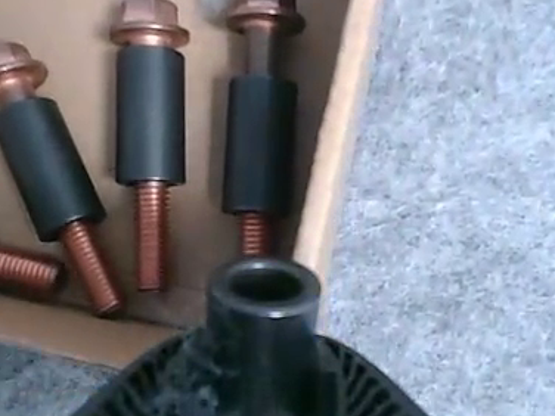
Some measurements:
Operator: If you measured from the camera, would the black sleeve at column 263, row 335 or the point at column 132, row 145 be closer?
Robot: the black sleeve at column 263, row 335
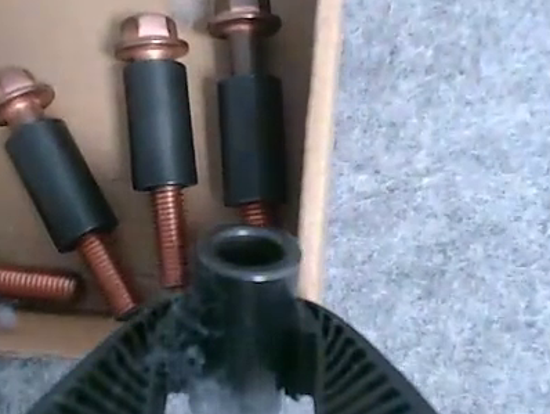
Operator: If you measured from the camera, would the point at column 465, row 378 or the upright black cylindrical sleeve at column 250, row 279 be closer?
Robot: the upright black cylindrical sleeve at column 250, row 279
